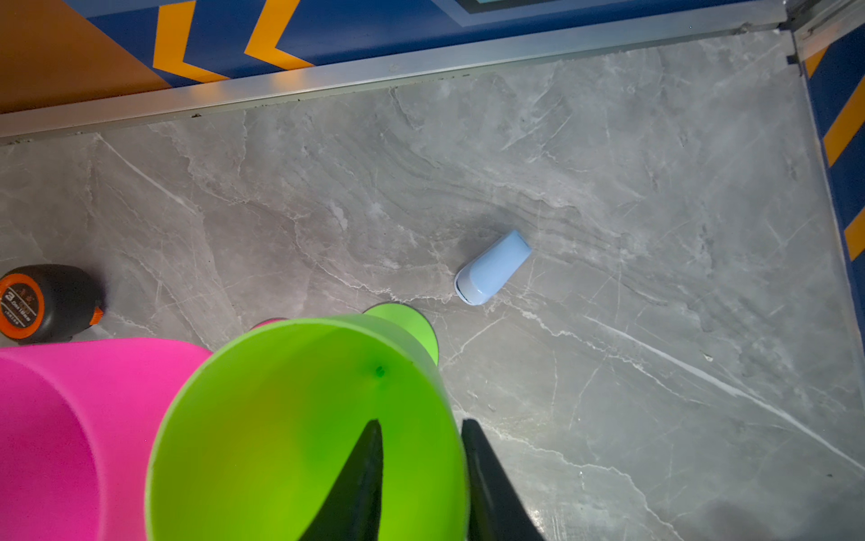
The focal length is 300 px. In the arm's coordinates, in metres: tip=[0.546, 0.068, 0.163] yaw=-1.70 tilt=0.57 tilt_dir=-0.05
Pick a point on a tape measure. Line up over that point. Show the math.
Tape measure: at (67, 301)
Where the gripper would land: (433, 354)
Gap right in the picture ≈ -0.275 m
Gap up in the picture ≈ 0.036 m
Picture right, in the arm's axes = (cos(yaw), sin(yaw)) = (cos(-1.70), sin(-1.70)) = (-0.129, -0.992)
Picture up, in the arm's axes = (-sin(yaw), cos(yaw)) = (0.992, -0.129)
Move = gap right × picture right + gap up × picture up = -0.275 × (-0.129, -0.992) + 0.036 × (0.992, -0.129) = (0.071, 0.268) m
Goal = tip + move = (0.546, 0.068) + (0.071, 0.268) = (0.617, 0.336) m
Distance to move = √(0.071² + 0.268²) = 0.277 m
Lined up already (within 0.02 m)? 0.277 ≥ 0.02, so no
